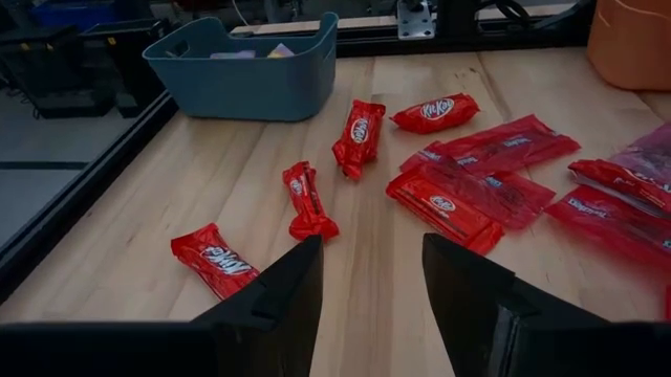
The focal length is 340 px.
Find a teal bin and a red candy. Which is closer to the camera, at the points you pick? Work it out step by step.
Teal bin: pixel (262, 88), depth ~ 34.9 cm
Red candy: pixel (201, 250), depth ~ 23.5 cm
Depths: 23.5 < 34.9
Answer: red candy
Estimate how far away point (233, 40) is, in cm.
46.3
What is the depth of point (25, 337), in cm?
3.5
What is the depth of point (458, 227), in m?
0.238
